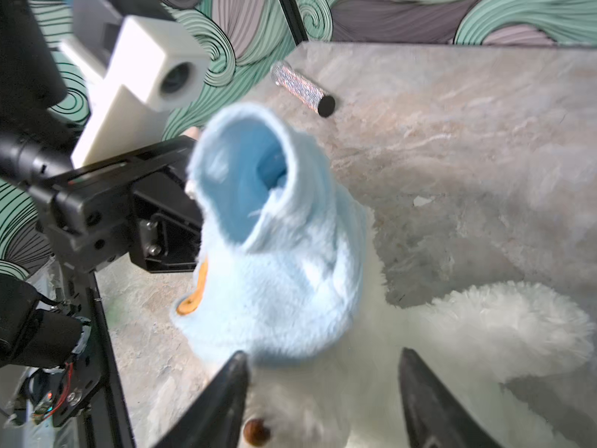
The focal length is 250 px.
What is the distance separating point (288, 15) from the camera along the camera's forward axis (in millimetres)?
696

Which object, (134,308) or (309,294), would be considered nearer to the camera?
(309,294)

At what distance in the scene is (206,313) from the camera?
0.103 meters

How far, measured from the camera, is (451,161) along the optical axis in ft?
0.993

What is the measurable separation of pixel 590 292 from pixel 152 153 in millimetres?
347

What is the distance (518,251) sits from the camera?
0.722 ft

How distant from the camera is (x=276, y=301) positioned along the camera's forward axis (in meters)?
0.090

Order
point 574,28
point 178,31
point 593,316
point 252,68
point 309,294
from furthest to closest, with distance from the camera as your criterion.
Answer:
point 252,68 > point 574,28 > point 593,316 > point 178,31 > point 309,294

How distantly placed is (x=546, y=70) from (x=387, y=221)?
30.5 centimetres

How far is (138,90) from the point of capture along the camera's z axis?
0.396 ft

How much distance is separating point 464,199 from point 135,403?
44.2 centimetres

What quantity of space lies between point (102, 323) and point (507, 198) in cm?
57.4

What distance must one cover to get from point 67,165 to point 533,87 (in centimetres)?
49.6

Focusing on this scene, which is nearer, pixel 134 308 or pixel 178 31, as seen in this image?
pixel 178 31

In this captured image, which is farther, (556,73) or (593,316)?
(556,73)

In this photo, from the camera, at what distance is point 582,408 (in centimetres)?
15.6

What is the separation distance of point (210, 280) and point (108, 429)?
343 mm

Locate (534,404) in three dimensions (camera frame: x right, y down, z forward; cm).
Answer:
(17.2, 12.3, 16.8)

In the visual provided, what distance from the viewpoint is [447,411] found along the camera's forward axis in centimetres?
6.0

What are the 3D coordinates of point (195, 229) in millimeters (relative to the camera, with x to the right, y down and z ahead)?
(-59, 3, 155)

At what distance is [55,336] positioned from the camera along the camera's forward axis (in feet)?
1.218

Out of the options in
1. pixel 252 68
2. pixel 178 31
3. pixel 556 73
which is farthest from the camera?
pixel 252 68

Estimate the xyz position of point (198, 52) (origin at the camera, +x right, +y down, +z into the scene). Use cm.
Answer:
(-4.7, -7.8, 12.5)
